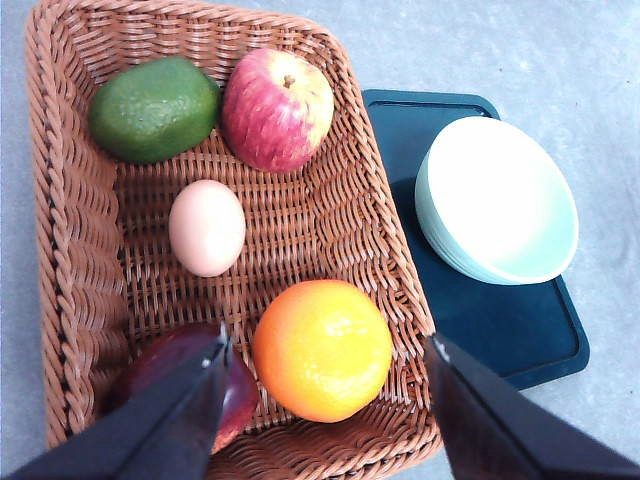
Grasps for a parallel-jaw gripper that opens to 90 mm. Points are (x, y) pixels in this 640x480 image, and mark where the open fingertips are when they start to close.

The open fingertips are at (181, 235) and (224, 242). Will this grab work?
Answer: No

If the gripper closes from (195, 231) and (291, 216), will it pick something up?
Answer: No

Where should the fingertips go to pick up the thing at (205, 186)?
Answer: [[147, 235], [254, 241]]

